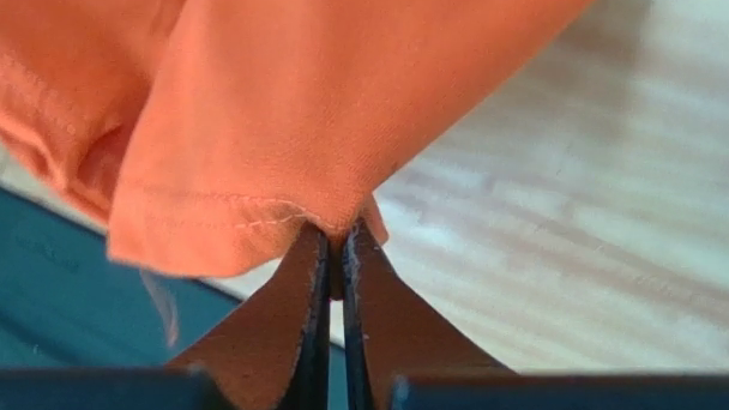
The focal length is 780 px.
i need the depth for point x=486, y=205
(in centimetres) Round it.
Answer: 24
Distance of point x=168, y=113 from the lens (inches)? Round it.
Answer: 7
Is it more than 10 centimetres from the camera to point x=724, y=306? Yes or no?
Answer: Yes
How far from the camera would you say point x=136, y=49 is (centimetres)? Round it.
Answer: 23
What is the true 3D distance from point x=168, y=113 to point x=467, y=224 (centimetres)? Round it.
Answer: 11
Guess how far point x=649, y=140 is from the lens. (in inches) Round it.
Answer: 9
